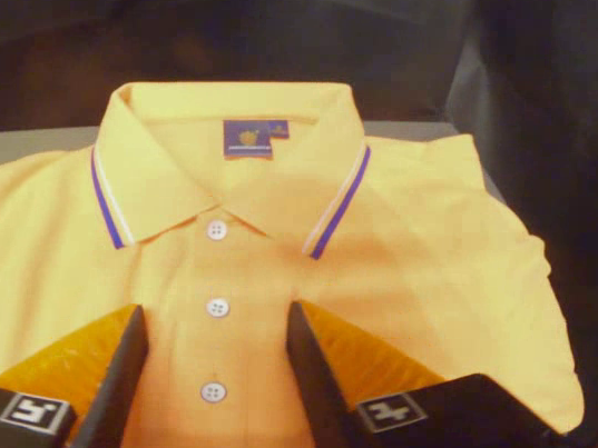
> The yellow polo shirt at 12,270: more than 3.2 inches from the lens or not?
Yep
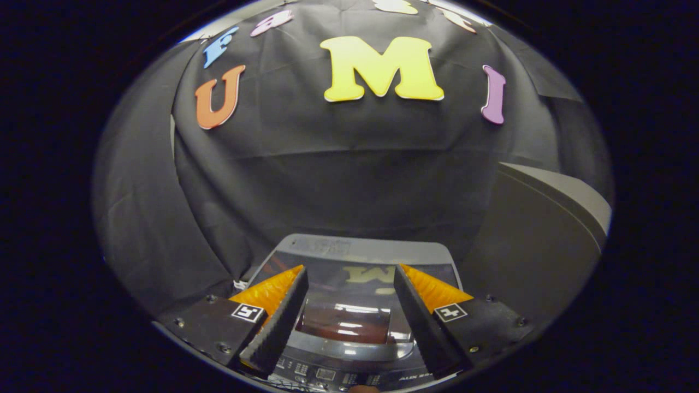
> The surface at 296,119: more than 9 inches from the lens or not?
Yep
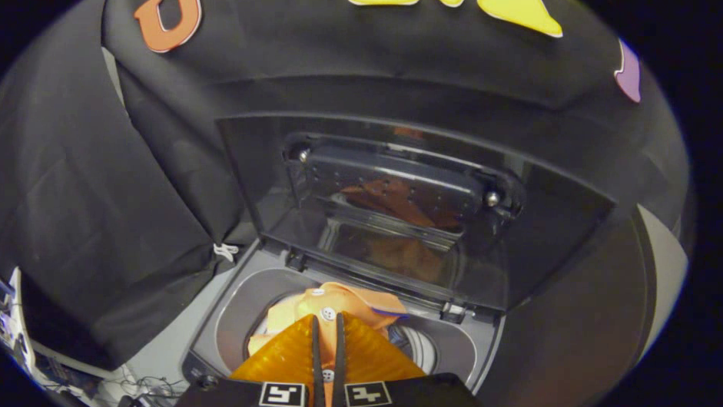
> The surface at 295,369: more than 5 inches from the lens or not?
Nope
